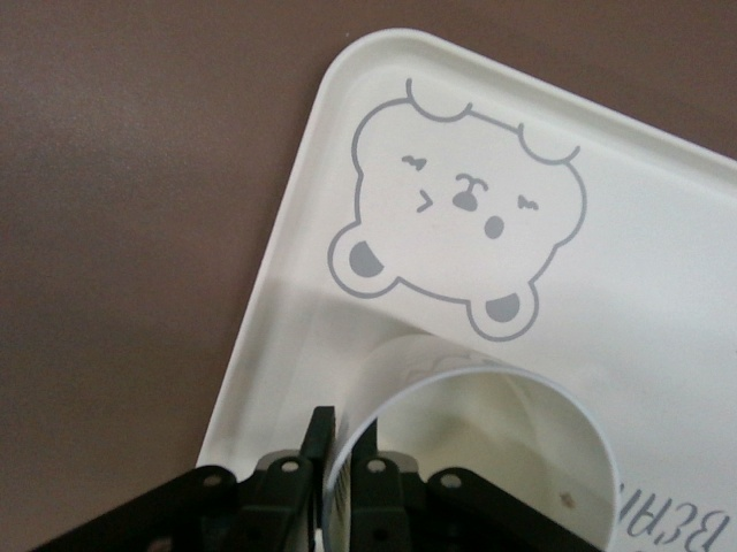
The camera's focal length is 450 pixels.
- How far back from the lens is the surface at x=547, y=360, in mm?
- The surface at x=547, y=360 sits about 197 millimeters away.
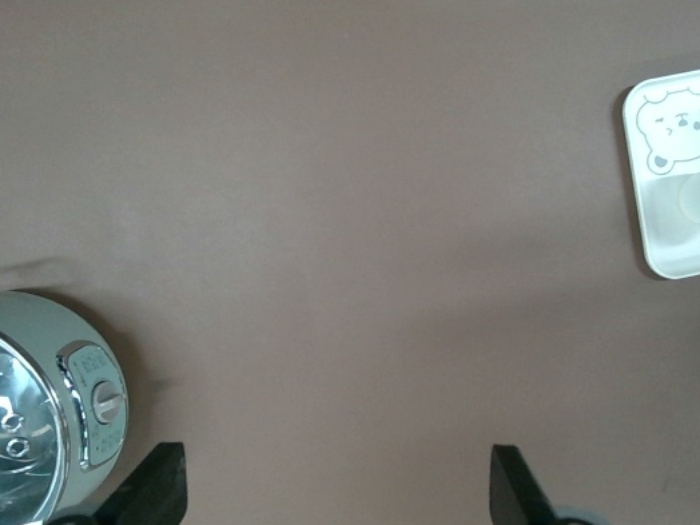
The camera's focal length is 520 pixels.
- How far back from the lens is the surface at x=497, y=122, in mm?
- The surface at x=497, y=122 sits about 568 millimeters away.
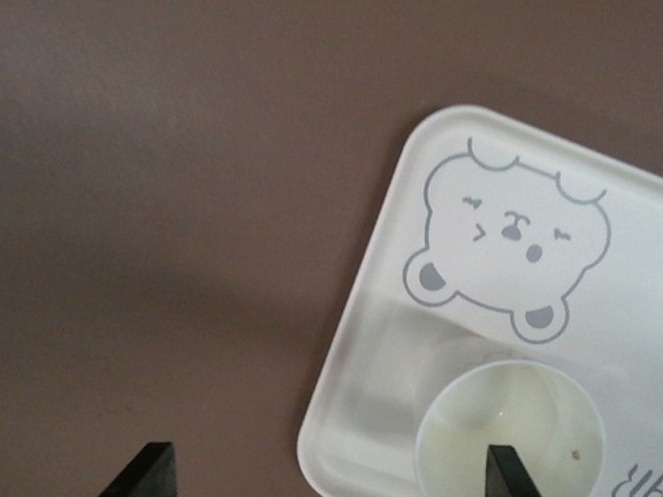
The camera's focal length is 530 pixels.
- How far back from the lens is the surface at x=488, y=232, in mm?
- The surface at x=488, y=232 sits about 275 millimeters away.
